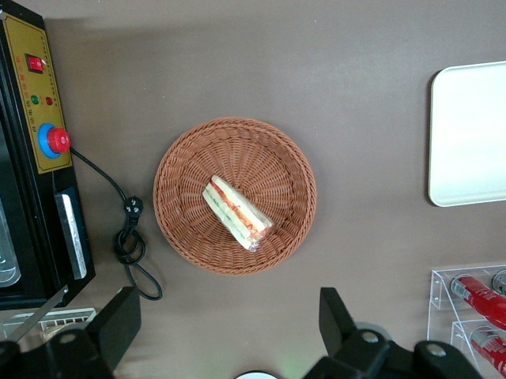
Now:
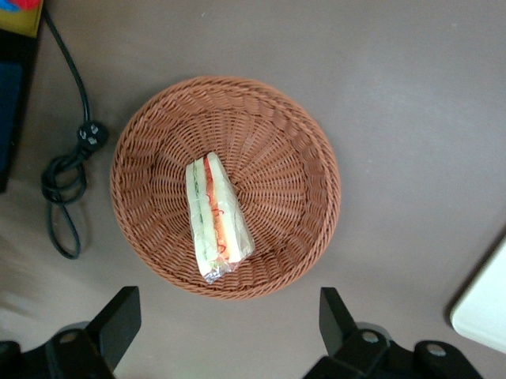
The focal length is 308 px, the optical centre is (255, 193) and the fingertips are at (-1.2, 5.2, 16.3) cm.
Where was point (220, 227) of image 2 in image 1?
[242, 215]
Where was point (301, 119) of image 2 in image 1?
[255, 125]
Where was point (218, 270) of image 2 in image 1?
[255, 241]
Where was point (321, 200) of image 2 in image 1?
[297, 168]
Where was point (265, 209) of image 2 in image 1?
[266, 194]
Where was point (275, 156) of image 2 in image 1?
[254, 157]
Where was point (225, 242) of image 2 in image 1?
[250, 222]
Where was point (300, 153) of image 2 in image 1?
[268, 146]
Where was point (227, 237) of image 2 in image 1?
[249, 218]
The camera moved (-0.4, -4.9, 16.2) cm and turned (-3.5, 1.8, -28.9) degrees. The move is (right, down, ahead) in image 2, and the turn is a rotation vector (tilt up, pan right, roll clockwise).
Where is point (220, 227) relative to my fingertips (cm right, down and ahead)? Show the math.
Same point in image 1: (242, 215)
Lens distortion: small
Corrected for the turn = (242, 215) rotated by (3.5, -1.8, 28.9) degrees = (228, 186)
Shift in y = 186 - 227 = -41 px
Pixels from centre = 186 - 193 = -7 px
Depth = (focal length * move down - pixels from centre * move ahead) / shift = (308 * (-4.9) - (-7) * 16.2) / (-41) = (-1509.2 - (-113.4)) / (-41) = -1395.8 / (-41) = 34.0 cm
Right of the camera = (x - centre x) * depth / focal length = (220 - 255) * 34.0 / 308 = -3.9 cm
Down from the camera = (y - centre y) * depth / focal length = (227 - 193) * 34.0 / 308 = 3.8 cm
From the fingertips = (right, down, depth) - fingertips = (-3.9, 3.8, 34.0) - (-1.2, 5.2, 16.3) = (-2.7, -1.4, 17.7) cm
Is that point where the fingertips would close? no
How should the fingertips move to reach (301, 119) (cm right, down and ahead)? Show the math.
Same point in image 1: (255, 125)
Lens distortion: small
Corrected for the turn = (255, 125) rotated by (3.5, -1.8, 28.9) degrees = (284, 112)
Shift in x = 284 - 301 = -17 px
Pixels from centre = 284 - 255 = 29 px
Depth = (focal length * move right - pixels from centre * move ahead) / shift = (308 * (-0.4) - 29 * 16.2) / (-17) = (-123.2 - 469.8) / (-17) = -593 / (-17) = 34.9 cm
Right of the camera = (x - centre x) * depth / focal length = (301 - 255) * 34.9 / 308 = 5.2 cm
Down from the camera = (y - centre y) * depth / focal length = (119 - 193) * 34.9 / 308 = -8.4 cm
From the fingertips = (right, down, depth) - fingertips = (5.2, -8.4, 34.9) - (-1.2, 5.2, 16.3) = (6.4, -13.6, 18.6) cm
Is that point where the fingertips would close? no
